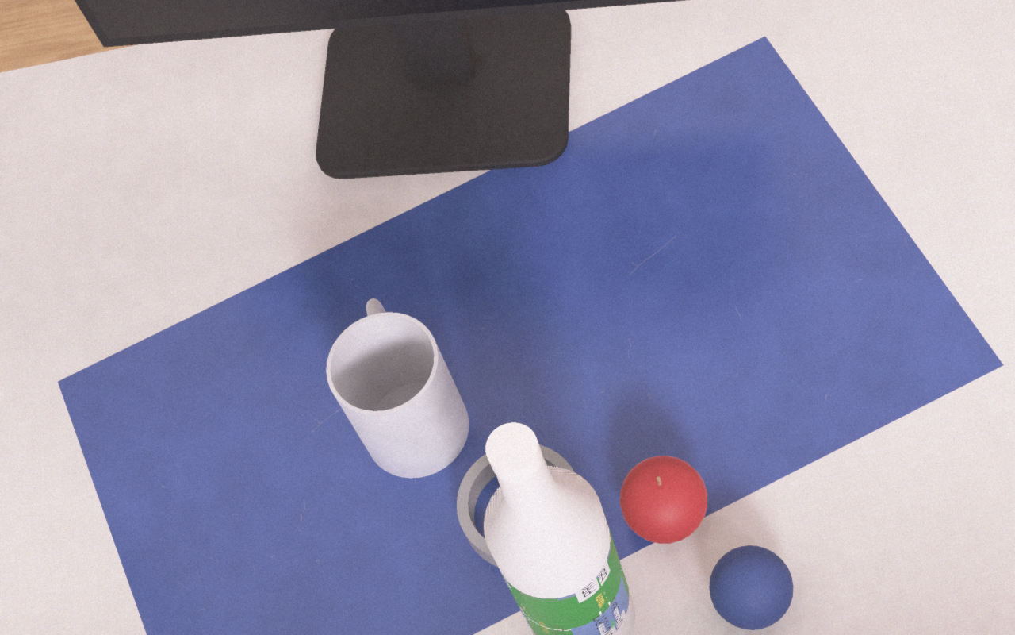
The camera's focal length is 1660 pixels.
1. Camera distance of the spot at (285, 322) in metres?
1.36 m
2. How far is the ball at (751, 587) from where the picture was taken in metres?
1.13 m
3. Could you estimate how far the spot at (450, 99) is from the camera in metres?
1.43 m
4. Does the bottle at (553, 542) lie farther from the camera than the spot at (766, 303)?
no
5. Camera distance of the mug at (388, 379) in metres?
1.30 m
